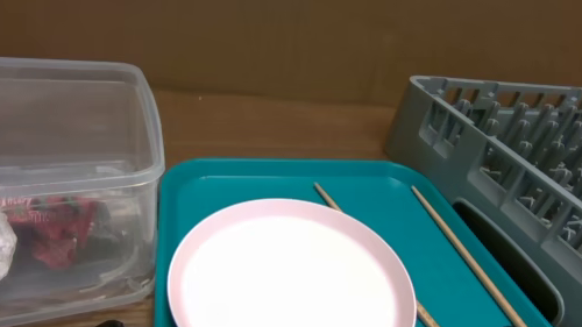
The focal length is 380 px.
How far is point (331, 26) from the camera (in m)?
0.55
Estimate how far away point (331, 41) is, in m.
0.57
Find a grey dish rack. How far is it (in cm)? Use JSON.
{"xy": [555, 156], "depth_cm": 54.1}
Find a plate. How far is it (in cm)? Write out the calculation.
Position in the image: (293, 304)
Edges: (169, 298), (414, 298)
Span in pixels = 414 - 169 = 245 px
Actual span ≈ 18.0 cm
Depth = focal length * actual span / span in pixels = 380 * 18.0 / 245 = 27.9 cm
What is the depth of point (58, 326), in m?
0.24
